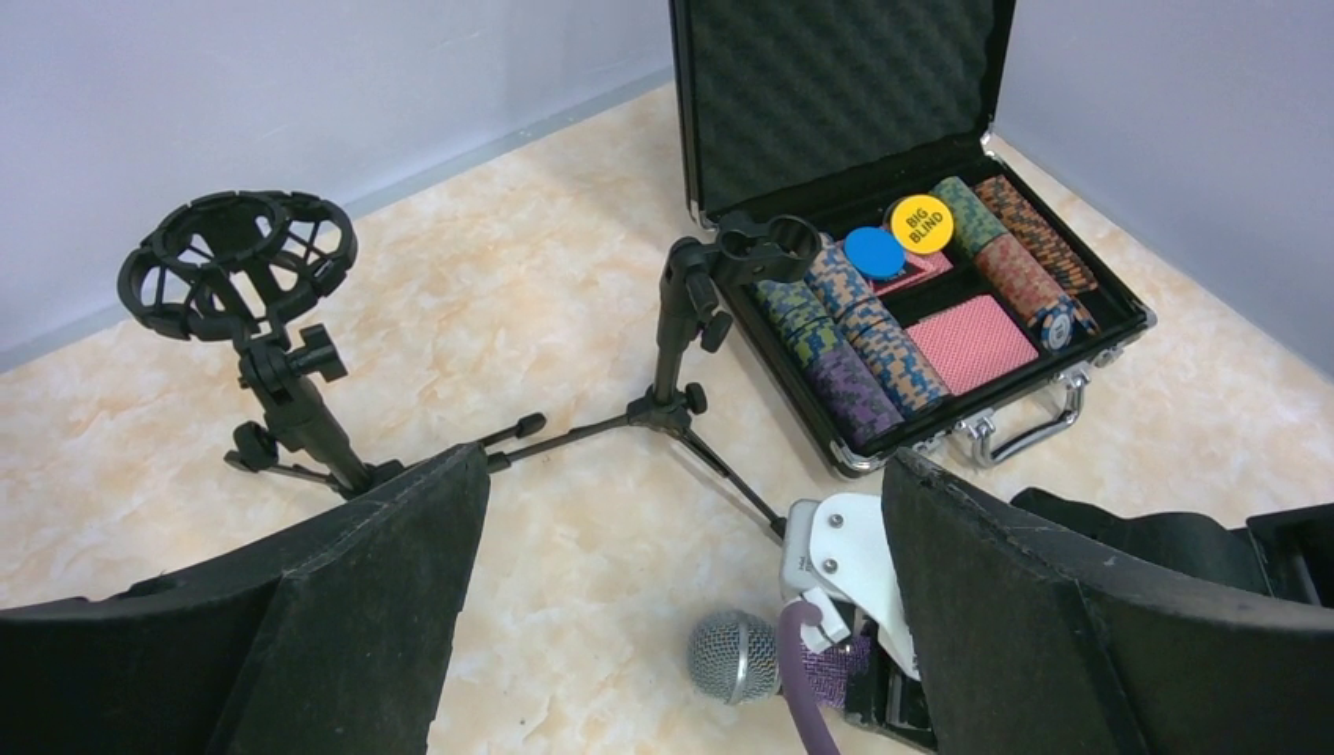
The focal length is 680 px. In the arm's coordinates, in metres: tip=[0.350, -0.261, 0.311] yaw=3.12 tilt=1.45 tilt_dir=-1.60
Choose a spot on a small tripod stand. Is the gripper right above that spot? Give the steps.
Small tripod stand: pixel (757, 252)
Where the gripper would land: (636, 685)
Error right in the image: about 0.044 m
Error up in the image: about 0.155 m
Image right, in the arm's axes = (cos(yaw), sin(yaw)) = (cos(3.12), sin(3.12)) = (-1.000, 0.022)
Image up, in the arm's axes = (-sin(yaw), cos(yaw)) = (-0.022, -1.000)
Move = error right * image right + error up * image up = 0.044 * (-1.000, 0.022) + 0.155 * (-0.022, -1.000) = (-0.047, -0.154) m
Target = tip + move = (0.350, -0.261) + (-0.047, -0.154) = (0.303, -0.415) m
Length of the move = sqrt((-0.047)^2 + (-0.154)^2) = 0.161 m
Lined up (within 0.02 m)? 0.161 >= 0.02, so no
